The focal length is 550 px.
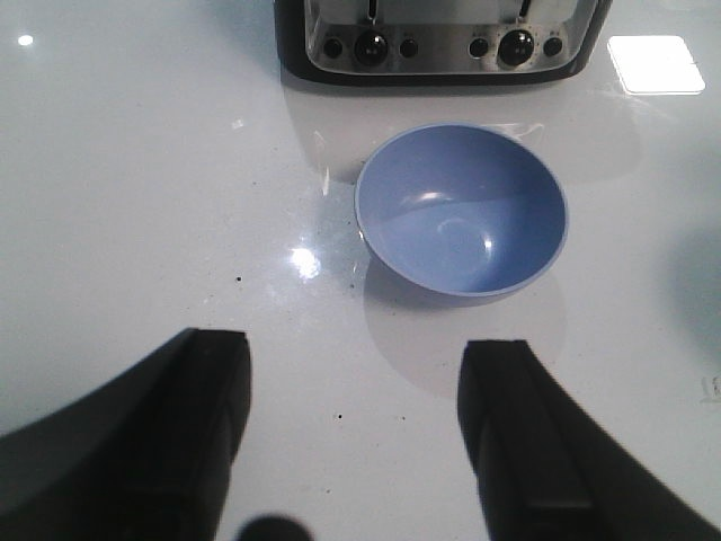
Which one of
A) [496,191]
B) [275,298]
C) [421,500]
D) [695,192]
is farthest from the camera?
[695,192]

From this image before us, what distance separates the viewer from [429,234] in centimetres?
39.6

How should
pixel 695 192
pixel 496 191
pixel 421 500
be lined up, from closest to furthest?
pixel 421 500
pixel 496 191
pixel 695 192

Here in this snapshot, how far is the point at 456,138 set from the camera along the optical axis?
38.9cm

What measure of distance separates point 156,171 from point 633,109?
39.3cm

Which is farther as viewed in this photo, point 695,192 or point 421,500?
point 695,192

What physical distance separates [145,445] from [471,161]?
344 millimetres

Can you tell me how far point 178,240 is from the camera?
39.6 centimetres

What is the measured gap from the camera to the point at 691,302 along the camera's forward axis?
378mm

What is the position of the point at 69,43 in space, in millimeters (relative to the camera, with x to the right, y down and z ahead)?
(-261, -182, 501)

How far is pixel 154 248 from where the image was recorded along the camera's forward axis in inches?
15.45

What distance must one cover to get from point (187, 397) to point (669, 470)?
0.322m

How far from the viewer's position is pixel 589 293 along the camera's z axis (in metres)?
0.381

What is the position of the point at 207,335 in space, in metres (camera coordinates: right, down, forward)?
(-0.031, 0.018, 0.114)

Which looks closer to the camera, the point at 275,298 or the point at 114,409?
the point at 114,409

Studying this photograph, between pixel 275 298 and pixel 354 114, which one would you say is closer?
pixel 275 298

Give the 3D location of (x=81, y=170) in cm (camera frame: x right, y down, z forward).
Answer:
(-21.3, -5.9, 42.7)

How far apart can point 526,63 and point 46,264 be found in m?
0.387

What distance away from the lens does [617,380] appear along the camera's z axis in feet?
1.143

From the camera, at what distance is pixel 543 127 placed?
0.460m

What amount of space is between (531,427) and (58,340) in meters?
0.346

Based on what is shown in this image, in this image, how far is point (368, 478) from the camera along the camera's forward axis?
316 mm

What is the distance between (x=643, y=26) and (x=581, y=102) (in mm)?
126
